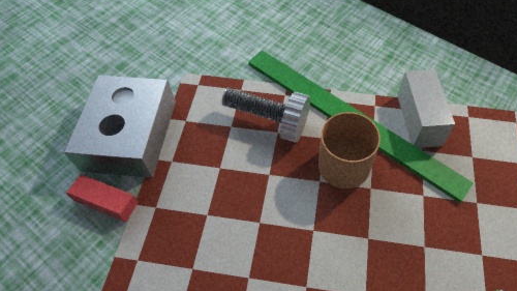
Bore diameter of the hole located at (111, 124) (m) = 0.024 m
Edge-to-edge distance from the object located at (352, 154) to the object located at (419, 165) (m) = 0.009 m
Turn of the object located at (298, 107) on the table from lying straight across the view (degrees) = 22 deg
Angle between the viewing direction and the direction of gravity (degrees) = 31 deg
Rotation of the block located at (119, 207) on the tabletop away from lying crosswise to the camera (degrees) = 24 deg
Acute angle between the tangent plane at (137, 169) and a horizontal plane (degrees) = 90 deg
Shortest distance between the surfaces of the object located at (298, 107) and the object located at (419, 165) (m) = 0.014 m
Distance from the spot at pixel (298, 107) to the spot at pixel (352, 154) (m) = 0.071 m
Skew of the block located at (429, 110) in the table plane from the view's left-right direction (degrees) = 87 deg
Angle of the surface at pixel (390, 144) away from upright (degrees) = 90 deg
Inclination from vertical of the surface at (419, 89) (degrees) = 90 deg
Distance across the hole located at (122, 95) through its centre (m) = 0.021 m
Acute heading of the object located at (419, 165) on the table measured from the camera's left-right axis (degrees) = 42 deg
